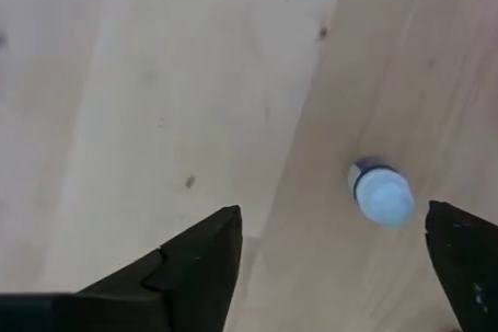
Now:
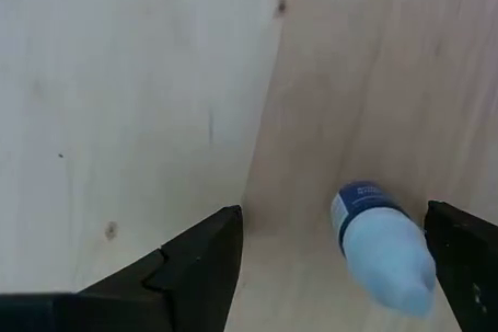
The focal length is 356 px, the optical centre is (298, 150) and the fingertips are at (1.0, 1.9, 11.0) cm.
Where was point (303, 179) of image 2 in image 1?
[328, 151]
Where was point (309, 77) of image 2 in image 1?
[339, 80]
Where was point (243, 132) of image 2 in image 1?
[288, 118]
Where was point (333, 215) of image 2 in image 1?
[349, 177]
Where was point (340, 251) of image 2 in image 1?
[354, 199]
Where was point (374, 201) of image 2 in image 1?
[378, 165]
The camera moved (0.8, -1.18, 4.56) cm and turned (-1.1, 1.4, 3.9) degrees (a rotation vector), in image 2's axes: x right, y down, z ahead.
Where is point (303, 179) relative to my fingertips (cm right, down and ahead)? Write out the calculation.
In image 1: (328, 151)
Lens distortion: small
With the camera's turn undone = (328, 151) rotated by (1.1, -1.4, -3.9) degrees = (319, 142)
Disparity in y = 142 - 179 = -37 px
Pixels from centre = 142 - 150 = -8 px
Depth = (focal length · move down - pixels from centre · move ahead) / disparity = (356 · (-1.18) - (-8) · 4.56) / (-37) = (-420.08 - (-36.48)) / (-37) = -383.6 / (-37) = 10.4 cm
Right of the camera = (x - centre x) · depth / focal length = (303 - 298) · 10.4 / 356 = 0.1 cm
Down from the camera = (y - centre y) · depth / focal length = (179 - 150) · 10.4 / 356 = 0.8 cm
Offset = (right, down, depth) - fingertips = (0.1, 0.8, 10.4) - (1.0, 1.9, 11.0) = (-0.9, -1.1, -0.6) cm
Would closing now pinch that exact spot? maybe
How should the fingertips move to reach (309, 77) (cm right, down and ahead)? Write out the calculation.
In image 1: (339, 80)
Lens distortion: small
With the camera's turn undone = (339, 80) rotated by (1.1, -1.4, -3.9) degrees = (325, 71)
Disparity in x = 325 - 309 = 16 px
Pixels from centre = 325 - 298 = 27 px
Depth = (focal length · move right - pixels from centre · move ahead) / disparity = (356 · 0.8 - 27 · 4.56) / 16 = (284.8 - 123.12) / 16 = 161.68 / 16 = 10.1 cm
Right of the camera = (x - centre x) · depth / focal length = (309 - 298) · 10.1 / 356 = 0.3 cm
Down from the camera = (y - centre y) · depth / focal length = (77 - 150) · 10.1 / 356 = -2.1 cm
Offset = (right, down, depth) - fingertips = (0.3, -2.1, 10.1) - (1.0, 1.9, 11.0) = (-0.7, -4.0, -0.9) cm
Would closing now pinch that exact spot? no
